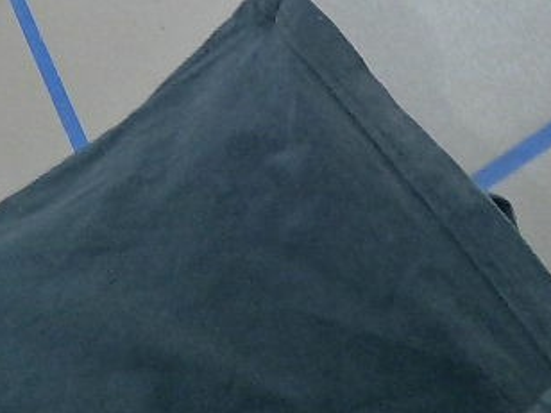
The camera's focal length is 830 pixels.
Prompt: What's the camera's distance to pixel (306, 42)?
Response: 0.410 metres

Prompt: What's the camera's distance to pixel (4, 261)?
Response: 0.444 metres

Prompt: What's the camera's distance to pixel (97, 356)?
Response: 0.405 metres

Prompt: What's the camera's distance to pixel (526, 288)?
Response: 0.334 metres

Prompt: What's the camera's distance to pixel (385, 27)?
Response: 0.414 metres

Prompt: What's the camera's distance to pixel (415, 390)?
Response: 0.337 metres

